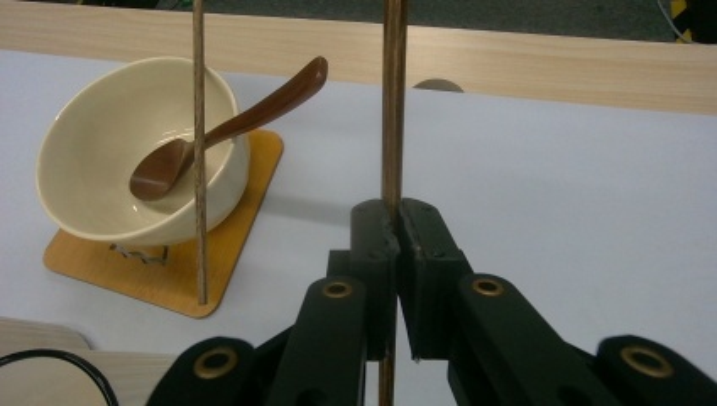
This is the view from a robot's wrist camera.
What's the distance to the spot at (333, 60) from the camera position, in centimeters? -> 33.4 cm.
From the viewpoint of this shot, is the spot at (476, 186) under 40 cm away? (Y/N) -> Y.
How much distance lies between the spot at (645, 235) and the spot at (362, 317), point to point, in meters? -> 0.235 m.
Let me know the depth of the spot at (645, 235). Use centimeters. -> 22.2 cm.
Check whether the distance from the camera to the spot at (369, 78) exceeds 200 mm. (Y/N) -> Y.
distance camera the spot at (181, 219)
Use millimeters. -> 190 mm.
